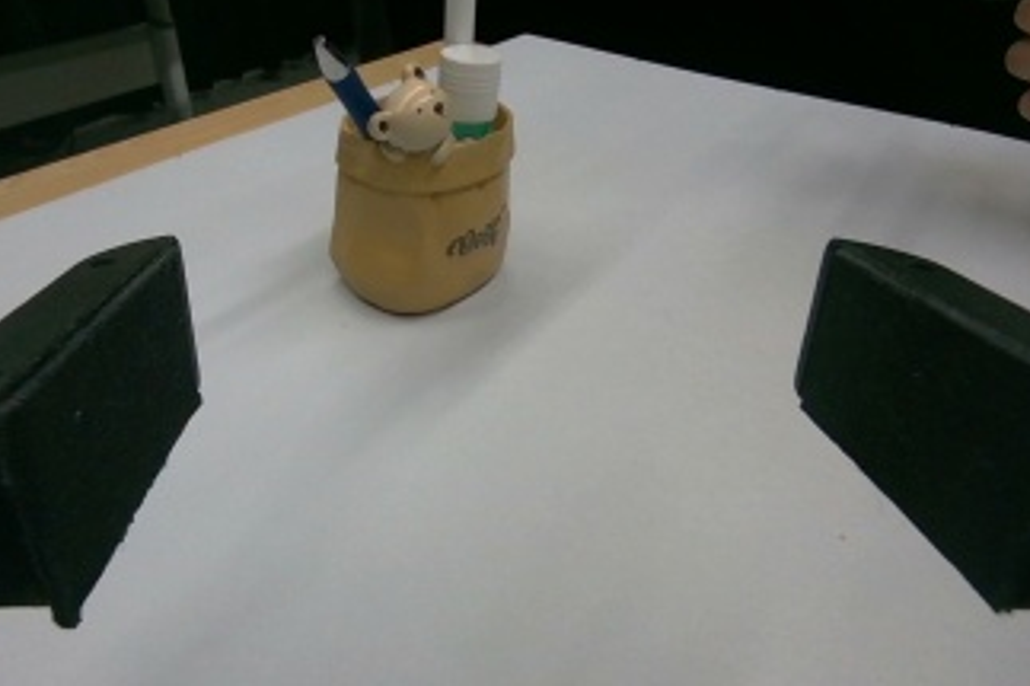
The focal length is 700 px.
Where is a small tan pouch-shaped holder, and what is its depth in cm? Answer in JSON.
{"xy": [419, 212], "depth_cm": 28.6}
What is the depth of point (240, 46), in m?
2.35
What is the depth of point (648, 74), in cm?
60.1
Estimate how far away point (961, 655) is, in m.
0.19
